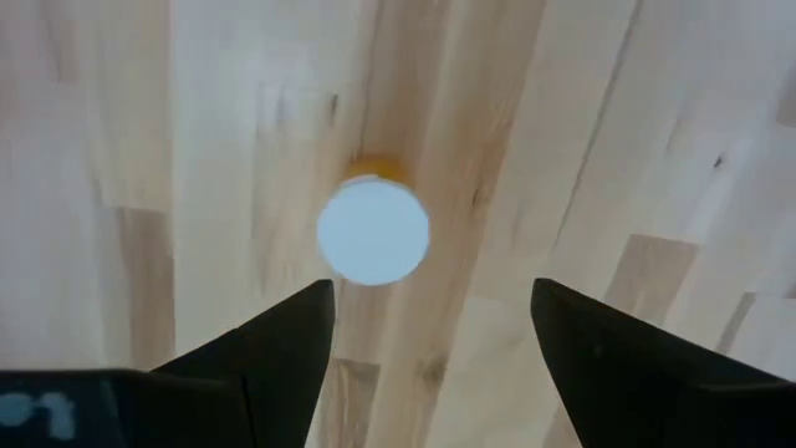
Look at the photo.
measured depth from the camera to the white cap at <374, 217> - 158 millimetres
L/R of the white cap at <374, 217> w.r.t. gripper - left
